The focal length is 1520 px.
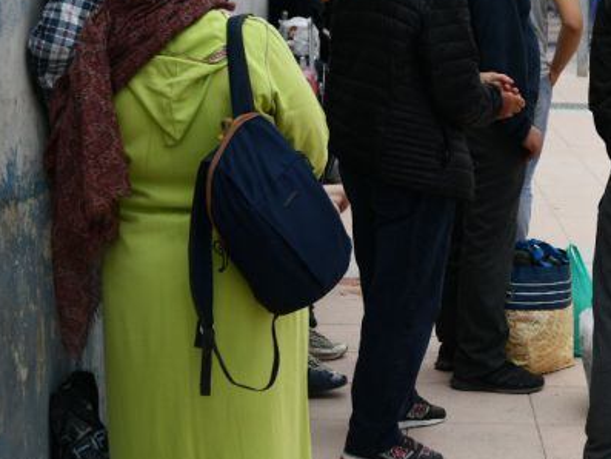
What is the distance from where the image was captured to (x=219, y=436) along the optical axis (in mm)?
3359

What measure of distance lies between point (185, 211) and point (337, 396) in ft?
7.54

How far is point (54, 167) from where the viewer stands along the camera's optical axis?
370cm

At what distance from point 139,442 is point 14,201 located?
0.64 m

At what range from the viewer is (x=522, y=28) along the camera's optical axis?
5078 millimetres

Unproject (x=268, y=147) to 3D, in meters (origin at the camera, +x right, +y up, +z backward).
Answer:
(-0.08, 0.17, -3.18)

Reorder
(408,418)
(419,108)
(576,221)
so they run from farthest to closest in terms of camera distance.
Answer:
1. (576,221)
2. (408,418)
3. (419,108)

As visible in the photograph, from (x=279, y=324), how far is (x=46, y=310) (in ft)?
2.62

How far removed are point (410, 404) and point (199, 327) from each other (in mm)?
1835

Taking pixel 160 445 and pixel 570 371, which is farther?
pixel 570 371

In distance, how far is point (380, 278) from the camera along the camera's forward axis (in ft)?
14.6

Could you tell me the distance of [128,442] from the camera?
346cm

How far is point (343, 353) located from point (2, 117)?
279cm

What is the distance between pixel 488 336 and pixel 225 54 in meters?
2.46

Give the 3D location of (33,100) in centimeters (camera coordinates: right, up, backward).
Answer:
(-66, 31, -374)

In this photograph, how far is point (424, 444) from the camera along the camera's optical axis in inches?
195

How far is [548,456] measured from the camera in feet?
15.9

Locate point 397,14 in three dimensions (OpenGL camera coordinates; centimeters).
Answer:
(26, 61, -430)

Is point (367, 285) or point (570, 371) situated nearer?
point (367, 285)

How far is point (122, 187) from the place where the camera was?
3.35 meters

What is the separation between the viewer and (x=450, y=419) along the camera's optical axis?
5.22 m

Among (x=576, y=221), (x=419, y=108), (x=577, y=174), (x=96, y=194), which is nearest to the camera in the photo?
(x=96, y=194)

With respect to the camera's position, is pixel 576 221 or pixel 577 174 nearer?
pixel 576 221
